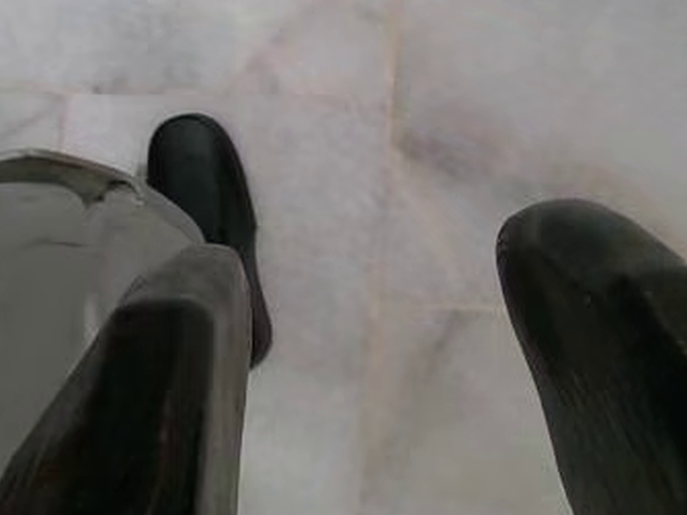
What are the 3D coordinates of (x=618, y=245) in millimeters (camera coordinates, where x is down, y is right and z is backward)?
(-1, 27, -84)

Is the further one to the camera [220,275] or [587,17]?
[587,17]

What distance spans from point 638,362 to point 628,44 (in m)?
0.593

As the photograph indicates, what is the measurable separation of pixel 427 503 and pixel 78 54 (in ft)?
1.445

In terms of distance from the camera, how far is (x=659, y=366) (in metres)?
0.068

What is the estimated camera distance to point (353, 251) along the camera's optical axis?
24.48 inches

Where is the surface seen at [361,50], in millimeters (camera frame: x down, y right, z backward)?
(-150, 12, -592)

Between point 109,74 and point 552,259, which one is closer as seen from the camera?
point 552,259

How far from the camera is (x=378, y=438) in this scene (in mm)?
658

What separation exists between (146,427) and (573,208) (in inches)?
2.23

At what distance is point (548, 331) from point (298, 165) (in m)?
0.525

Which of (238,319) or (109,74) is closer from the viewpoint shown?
(238,319)

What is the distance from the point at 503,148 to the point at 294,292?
189mm

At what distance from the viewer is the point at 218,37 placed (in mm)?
581

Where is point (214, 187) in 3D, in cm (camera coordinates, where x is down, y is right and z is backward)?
(-4.9, -9.3, -57.9)

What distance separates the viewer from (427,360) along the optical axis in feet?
2.117

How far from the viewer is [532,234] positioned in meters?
0.094

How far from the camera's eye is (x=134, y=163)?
0.594 meters

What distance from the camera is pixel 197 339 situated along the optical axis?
2.78 inches

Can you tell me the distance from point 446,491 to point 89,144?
1.275ft

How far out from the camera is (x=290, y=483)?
26.12 inches
